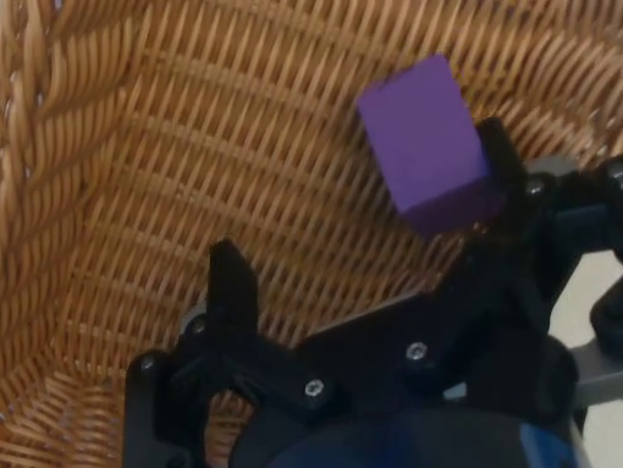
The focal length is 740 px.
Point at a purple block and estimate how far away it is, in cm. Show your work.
Location: (422, 131)
Edge pixels: (398, 76), (460, 228)
Size in the image = √((460 - 398)² + (228 - 76)²) = 164 px
True size ≈ 5.7 cm
Depth = focal length × true size / size in the image = 740 × 5.7 / 164 = 25.7 cm
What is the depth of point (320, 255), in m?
0.316
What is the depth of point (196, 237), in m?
0.312
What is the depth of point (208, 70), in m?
0.271
